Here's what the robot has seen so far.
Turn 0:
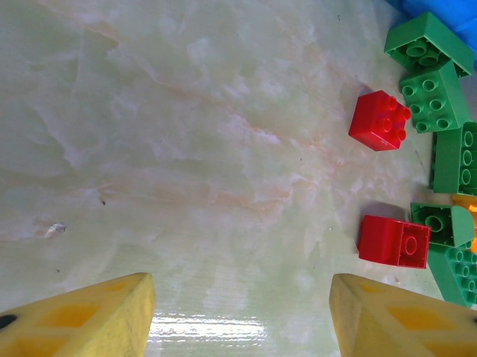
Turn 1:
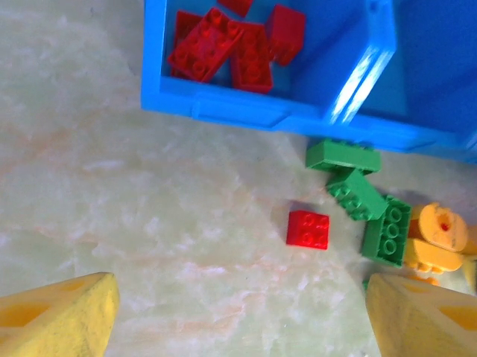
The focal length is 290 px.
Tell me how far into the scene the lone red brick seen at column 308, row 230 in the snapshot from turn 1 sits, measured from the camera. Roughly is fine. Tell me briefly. 25 centimetres.
